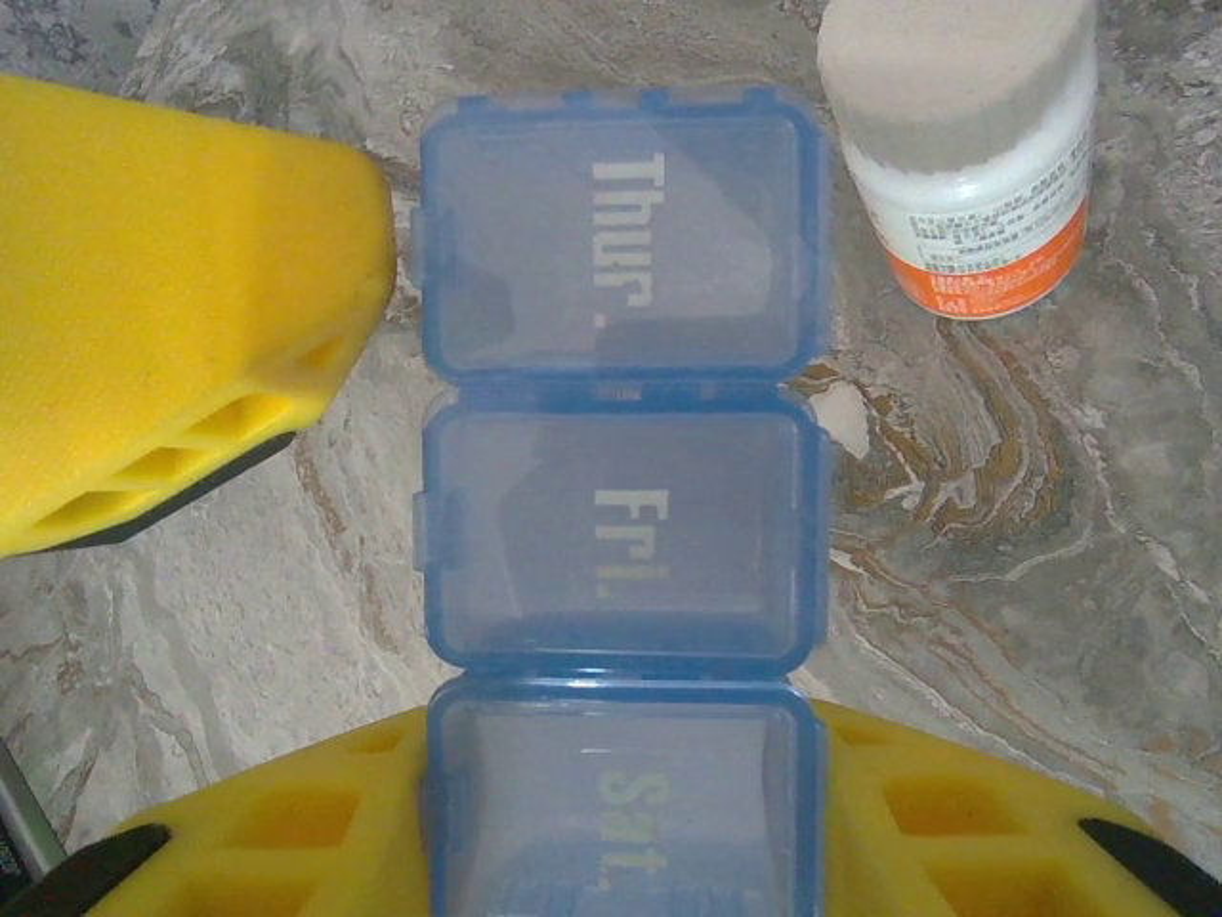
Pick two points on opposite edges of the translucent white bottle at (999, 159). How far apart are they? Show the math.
True size ≈ 4.4 cm
Opposite edges: (846, 159), (1089, 159)
Apparent size = 1089 - 846 = 243 px
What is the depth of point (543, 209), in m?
0.072
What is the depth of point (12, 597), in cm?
39.7
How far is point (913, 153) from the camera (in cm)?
12.4
